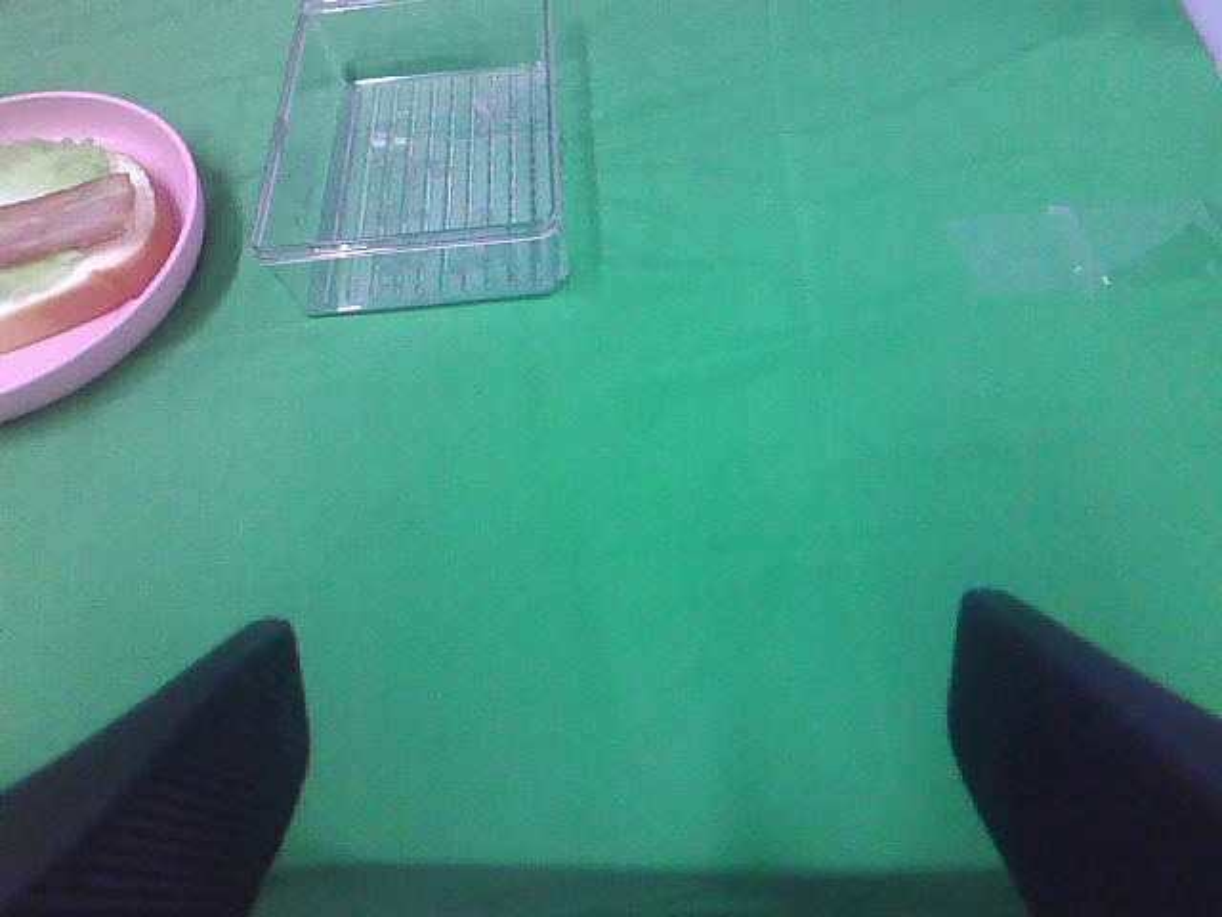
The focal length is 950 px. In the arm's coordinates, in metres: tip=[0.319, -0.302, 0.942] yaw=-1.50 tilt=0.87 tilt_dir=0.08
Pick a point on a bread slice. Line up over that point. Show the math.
Bread slice: pixel (111, 272)
Where the gripper would land: (606, 842)
Offset right in the image ≈ -0.223 m
Offset up in the image ≈ 0.243 m
Image right, in the arm's axes = (cos(yaw), sin(yaw)) = (cos(-1.50), sin(-1.50)) = (0.071, -0.997)
Image up, in the arm's axes = (-sin(yaw), cos(yaw)) = (0.997, 0.071)
Move = offset right × image right + offset up × image up = -0.223 × (0.071, -0.997) + 0.243 × (0.997, 0.071) = (0.226, 0.240) m
New position = tip + move = (0.319, -0.302) + (0.226, 0.240) = (0.545, -0.062) m
Length of the move = √(0.226² + 0.240²) = 0.330 m
Lined up already (within 0.02 m)? 0.330 ≥ 0.02, so no
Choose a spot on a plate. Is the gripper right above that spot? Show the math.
Plate: pixel (58, 363)
Where the gripper would land: (606, 842)
Offset right in the image ≈ -0.225 m
Offset up in the image ≈ 0.185 m
Image right, in the arm's axes = (cos(yaw), sin(yaw)) = (cos(-1.50), sin(-1.50)) = (0.071, -0.997)
Image up, in the arm's axes = (-sin(yaw), cos(yaw)) = (0.997, 0.071)
Move = offset right × image right + offset up × image up = -0.225 × (0.071, -0.997) + 0.185 × (0.997, 0.071) = (0.168, 0.237) m
New position = tip + move = (0.319, -0.302) + (0.168, 0.237) = (0.487, -0.065) m
Length of the move = √(0.168² + 0.237²) = 0.291 m
Lined up (within 0.02 m)? 0.291 ≥ 0.02, so no
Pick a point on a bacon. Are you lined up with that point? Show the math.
Bacon: pixel (83, 214)
Where the gripper would land: (606, 842)
Offset right in the image ≈ -0.240 m
Offset up in the image ≈ 0.272 m
Image right, in the arm's axes = (cos(yaw), sin(yaw)) = (cos(-1.50), sin(-1.50)) = (0.071, -0.997)
Image up, in the arm's axes = (-sin(yaw), cos(yaw)) = (0.997, 0.071)
Move = offset right × image right + offset up × image up = -0.240 × (0.071, -0.997) + 0.272 × (0.997, 0.071) = (0.254, 0.259) m
New position = tip + move = (0.319, -0.302) + (0.254, 0.259) = (0.573, -0.043) m
Length of the move = √(0.254² + 0.259²) = 0.363 m
Lined up (within 0.02 m)? 0.363 ≥ 0.02, so no
